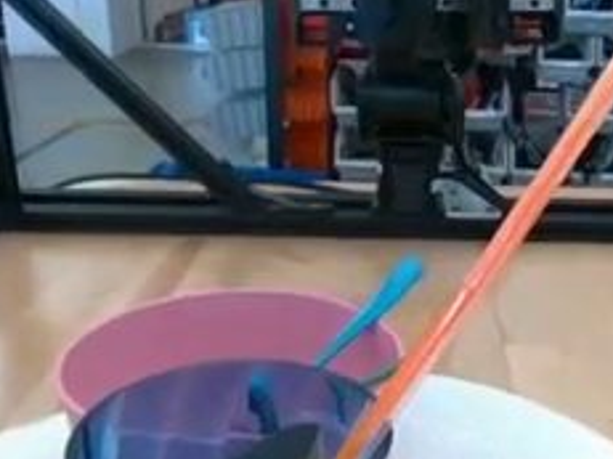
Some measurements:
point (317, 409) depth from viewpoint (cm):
28.5
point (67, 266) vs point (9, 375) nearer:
point (9, 375)
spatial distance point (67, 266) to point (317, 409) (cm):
46.3
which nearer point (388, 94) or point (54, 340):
point (54, 340)
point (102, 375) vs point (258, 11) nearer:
point (102, 375)
